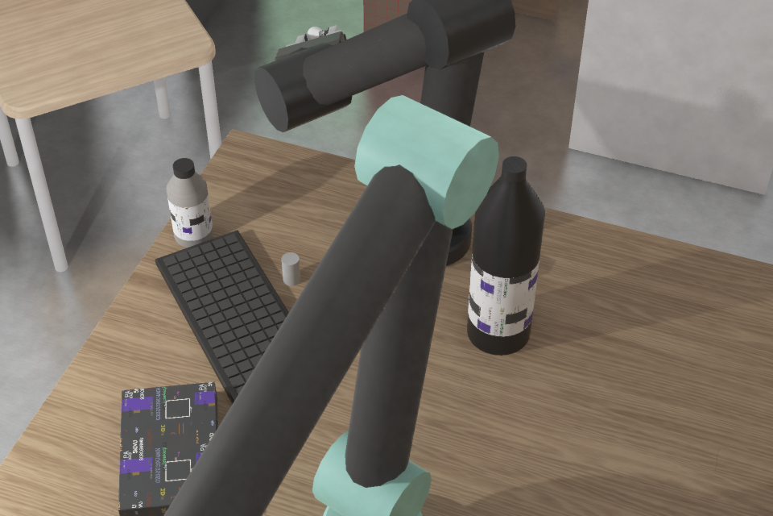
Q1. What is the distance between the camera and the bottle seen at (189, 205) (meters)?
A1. About 1.86 metres.

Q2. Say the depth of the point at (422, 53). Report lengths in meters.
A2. Roughly 1.60 metres.

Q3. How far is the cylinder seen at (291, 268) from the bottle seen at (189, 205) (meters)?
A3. Around 0.17 metres.

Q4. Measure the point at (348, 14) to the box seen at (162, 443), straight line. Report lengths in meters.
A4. Just about 2.05 metres.

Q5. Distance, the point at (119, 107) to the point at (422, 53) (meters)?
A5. Somewhere around 1.76 metres.

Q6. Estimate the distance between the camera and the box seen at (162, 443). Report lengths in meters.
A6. Roughly 1.64 metres.

